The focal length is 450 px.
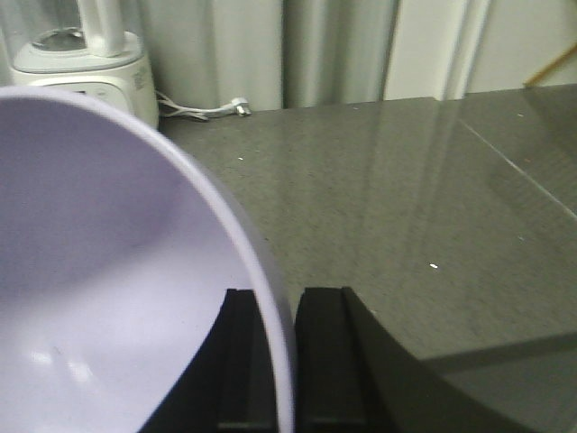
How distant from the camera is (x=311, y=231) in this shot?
25.08 inches

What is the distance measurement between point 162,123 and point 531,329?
28.21 inches

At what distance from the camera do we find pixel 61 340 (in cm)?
15.9

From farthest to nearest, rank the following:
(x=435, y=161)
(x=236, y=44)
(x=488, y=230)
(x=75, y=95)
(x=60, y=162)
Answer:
(x=236, y=44), (x=435, y=161), (x=488, y=230), (x=60, y=162), (x=75, y=95)

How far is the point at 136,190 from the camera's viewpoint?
5.55 inches

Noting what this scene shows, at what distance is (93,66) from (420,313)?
0.575 m

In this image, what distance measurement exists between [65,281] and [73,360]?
0.028 meters

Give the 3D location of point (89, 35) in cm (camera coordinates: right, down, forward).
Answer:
(-30.3, -25.5, 69.0)

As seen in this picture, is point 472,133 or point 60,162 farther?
point 472,133

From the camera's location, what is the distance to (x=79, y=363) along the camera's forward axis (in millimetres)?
159

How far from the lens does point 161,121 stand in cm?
89.6

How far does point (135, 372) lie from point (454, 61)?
37.97 inches

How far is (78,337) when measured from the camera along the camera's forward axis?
0.523 ft

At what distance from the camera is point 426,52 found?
94.6 cm

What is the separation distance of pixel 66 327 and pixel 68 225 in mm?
38

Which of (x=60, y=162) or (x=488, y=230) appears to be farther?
(x=488, y=230)

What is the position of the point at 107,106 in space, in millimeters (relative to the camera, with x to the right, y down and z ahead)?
(-44, -23, 109)

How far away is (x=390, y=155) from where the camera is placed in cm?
80.7

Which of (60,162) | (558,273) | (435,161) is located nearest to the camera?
(60,162)

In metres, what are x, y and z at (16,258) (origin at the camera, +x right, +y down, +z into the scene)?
(-0.092, 0.019, 0.153)

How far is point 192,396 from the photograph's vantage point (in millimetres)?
74

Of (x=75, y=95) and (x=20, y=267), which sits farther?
(x=20, y=267)

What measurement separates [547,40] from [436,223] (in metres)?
0.619
